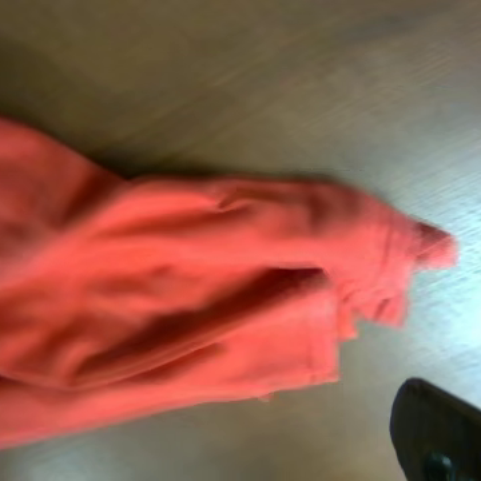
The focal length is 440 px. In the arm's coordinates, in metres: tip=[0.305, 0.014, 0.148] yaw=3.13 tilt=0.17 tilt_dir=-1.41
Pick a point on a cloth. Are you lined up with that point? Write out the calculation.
Cloth: at (138, 298)
Spot straight below the gripper: (199, 229)
Error right in the picture ≈ -0.037 m
Error up in the picture ≈ -0.044 m
Picture right, in the arm's axes = (cos(yaw), sin(yaw)) = (cos(3.13), sin(3.13)) = (-1.000, 0.012)
Picture up, in the arm's axes = (-sin(yaw), cos(yaw)) = (-0.012, -1.000)
Move = error right × picture right + error up × picture up = -0.037 × (-1.000, 0.012) + (-0.044) × (-0.012, -1.000) = (0.038, 0.044) m
New position = tip + move = (0.305, 0.014) + (0.038, 0.044) = (0.343, 0.058) m
Length of the move = √(0.038² + 0.044²) = 0.058 m
Lined up (within 0.02 m)? 0.058 ≥ 0.02, so no
